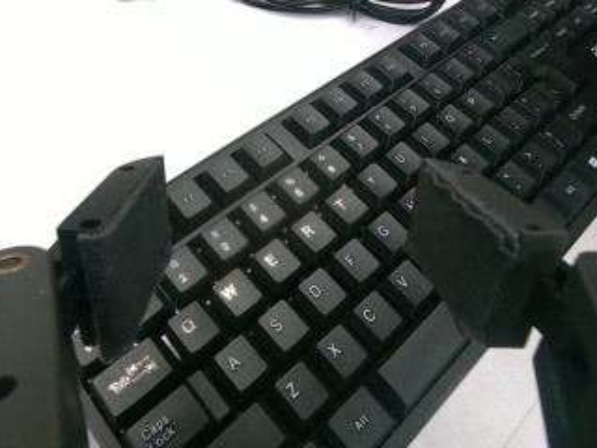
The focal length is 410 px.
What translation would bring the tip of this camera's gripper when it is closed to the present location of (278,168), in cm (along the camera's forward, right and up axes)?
(6.4, -0.4, 1.9)

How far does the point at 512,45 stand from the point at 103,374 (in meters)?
0.253

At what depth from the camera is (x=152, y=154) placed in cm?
18.6

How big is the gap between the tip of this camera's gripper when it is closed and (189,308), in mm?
54

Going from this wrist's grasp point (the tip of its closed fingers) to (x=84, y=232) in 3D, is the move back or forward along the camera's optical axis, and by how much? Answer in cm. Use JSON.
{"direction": "back", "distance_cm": 3.5}

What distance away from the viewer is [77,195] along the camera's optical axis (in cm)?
16.9

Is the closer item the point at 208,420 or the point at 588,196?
the point at 208,420

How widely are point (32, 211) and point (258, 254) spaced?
0.100 meters

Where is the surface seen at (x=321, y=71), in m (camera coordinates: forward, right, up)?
(0.232, 0.013, 0.086)

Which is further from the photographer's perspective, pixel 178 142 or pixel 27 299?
pixel 178 142

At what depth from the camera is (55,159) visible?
17.6cm

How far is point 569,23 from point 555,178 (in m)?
0.121

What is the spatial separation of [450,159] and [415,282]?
0.064 m

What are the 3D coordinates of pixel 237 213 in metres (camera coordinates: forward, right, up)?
(0.156, -0.024, 0.004)

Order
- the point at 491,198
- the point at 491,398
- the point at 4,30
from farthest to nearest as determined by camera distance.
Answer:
the point at 4,30
the point at 491,398
the point at 491,198

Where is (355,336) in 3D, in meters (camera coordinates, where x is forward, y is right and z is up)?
(0.143, 0.019, -0.039)

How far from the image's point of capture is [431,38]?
0.732ft

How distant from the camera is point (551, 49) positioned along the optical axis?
0.235 metres

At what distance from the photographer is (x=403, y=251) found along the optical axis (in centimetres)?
16.3

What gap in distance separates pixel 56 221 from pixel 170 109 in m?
0.079

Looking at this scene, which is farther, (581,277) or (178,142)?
(178,142)

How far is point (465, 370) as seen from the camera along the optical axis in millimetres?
149

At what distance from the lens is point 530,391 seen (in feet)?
0.532

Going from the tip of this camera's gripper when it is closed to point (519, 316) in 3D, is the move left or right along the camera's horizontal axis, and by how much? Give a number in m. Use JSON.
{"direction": "right", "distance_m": 0.048}

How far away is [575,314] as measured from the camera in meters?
0.068

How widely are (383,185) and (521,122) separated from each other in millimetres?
85

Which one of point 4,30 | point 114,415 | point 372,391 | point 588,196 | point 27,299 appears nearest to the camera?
point 27,299
